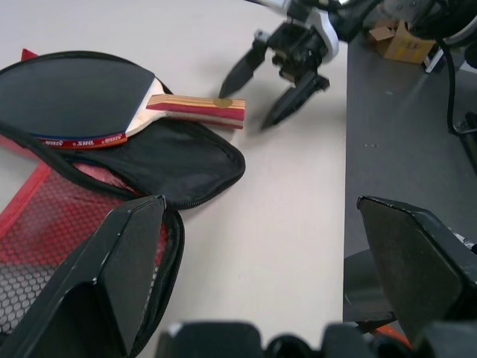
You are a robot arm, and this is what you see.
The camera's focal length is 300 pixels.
What 3D move in camera directions (left/right, up/down, forward/back) takes the wooden paddle handle near (226, 112) to the position of the table tennis paddle near (85, 100)? In cm, please. 14 cm left, 1 cm up and 0 cm back
Does the wooden paddle handle measure under 1 cm across? Reply YES or NO. NO
